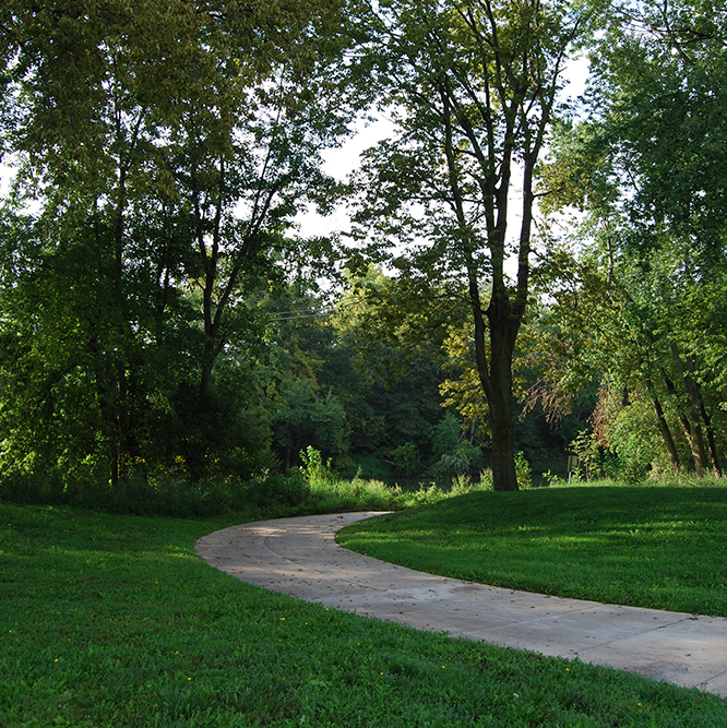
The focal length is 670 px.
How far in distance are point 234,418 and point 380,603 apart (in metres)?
15.6

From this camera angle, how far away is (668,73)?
1515cm

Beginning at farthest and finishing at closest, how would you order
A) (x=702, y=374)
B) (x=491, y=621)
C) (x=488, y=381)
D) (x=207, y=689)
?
(x=702, y=374) → (x=488, y=381) → (x=491, y=621) → (x=207, y=689)

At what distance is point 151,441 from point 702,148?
16.9 metres

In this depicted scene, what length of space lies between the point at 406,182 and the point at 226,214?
6.94 metres

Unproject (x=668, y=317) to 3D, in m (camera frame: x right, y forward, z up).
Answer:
(9.85, 21.69, 1.52)

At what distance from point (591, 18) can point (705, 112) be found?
6.12m

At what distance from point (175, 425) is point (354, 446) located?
1595 inches

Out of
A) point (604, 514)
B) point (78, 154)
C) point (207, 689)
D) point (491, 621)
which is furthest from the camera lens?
point (604, 514)

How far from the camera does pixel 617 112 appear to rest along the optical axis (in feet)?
58.6

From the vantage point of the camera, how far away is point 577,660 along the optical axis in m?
4.80

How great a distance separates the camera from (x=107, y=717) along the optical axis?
3.41 metres

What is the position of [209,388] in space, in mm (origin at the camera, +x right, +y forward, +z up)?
(-5081, 22094, -790)

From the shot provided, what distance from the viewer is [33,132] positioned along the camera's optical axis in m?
9.34

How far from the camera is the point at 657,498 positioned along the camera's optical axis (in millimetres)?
14836

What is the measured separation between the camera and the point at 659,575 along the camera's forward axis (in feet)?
28.7

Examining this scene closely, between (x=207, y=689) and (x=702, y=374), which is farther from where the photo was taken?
(x=702, y=374)

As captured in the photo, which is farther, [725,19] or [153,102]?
[725,19]

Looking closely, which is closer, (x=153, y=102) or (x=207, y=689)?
(x=207, y=689)

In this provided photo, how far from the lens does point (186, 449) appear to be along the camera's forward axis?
21438mm

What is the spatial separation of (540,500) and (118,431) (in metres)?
12.6

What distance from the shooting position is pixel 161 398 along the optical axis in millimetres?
20781

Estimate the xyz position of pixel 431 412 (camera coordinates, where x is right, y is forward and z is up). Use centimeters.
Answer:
(643, 6331, -453)
